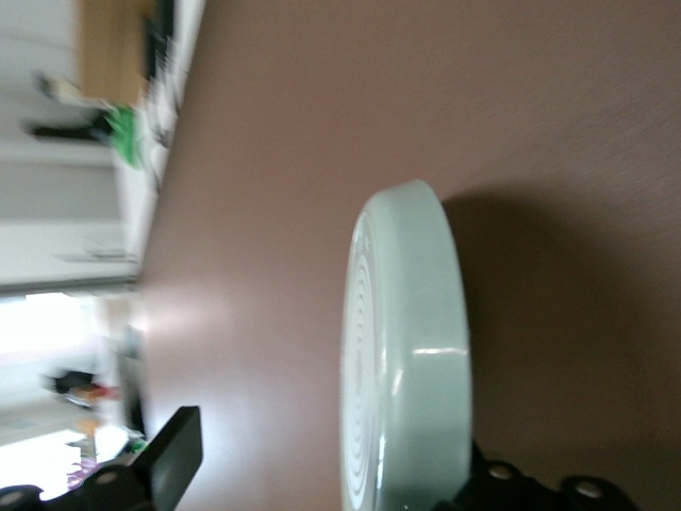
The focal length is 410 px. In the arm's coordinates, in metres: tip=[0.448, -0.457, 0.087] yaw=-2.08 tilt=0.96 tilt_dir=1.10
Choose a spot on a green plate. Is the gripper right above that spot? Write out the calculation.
Green plate: pixel (410, 318)
Spot straight below the gripper: (360, 401)
Error right in the image ≈ 0.054 m
Error up in the image ≈ 0.051 m
Image right, in the arm's axes = (cos(yaw), sin(yaw)) = (cos(-2.08), sin(-2.08)) = (-0.487, -0.873)
Image up, in the arm's axes = (-sin(yaw), cos(yaw)) = (0.873, -0.487)
Move = error right · image right + error up · image up = 0.054 · (-0.487, -0.873) + 0.051 · (0.873, -0.487) = (0.018, -0.072) m
Goal = tip + move = (0.448, -0.457) + (0.018, -0.072) = (0.466, -0.529) m
Length of the move = √(0.018² + (-0.072)²) = 0.074 m
Lined up (within 0.02 m)? 0.074 ≥ 0.02, so no
